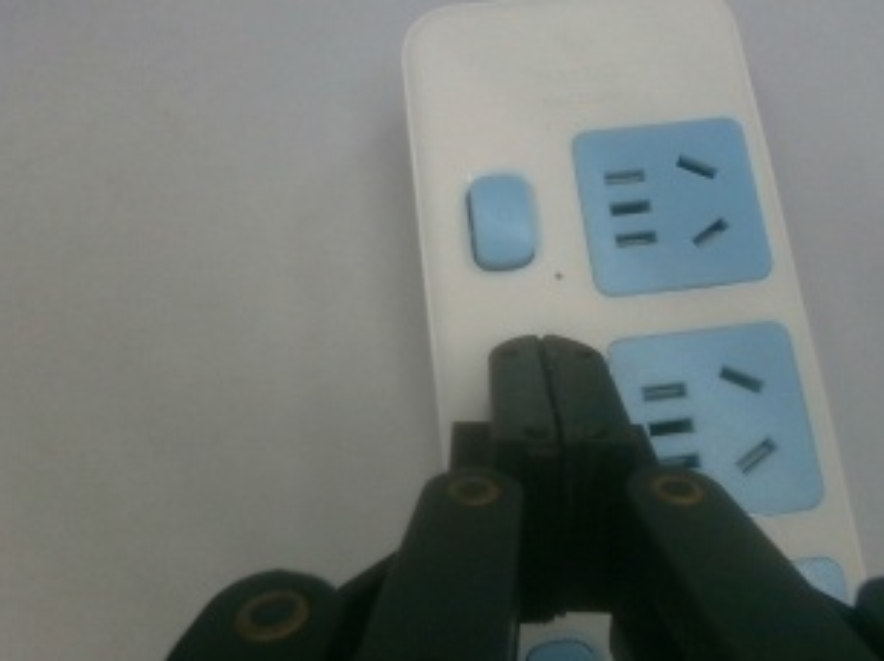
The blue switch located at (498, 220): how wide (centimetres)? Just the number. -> 1.3
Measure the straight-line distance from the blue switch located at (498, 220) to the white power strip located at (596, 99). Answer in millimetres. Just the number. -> 34
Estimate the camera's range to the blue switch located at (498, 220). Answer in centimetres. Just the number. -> 11.9
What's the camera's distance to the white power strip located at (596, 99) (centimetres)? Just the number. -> 12.7
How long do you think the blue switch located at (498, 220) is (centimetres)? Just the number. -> 1.9
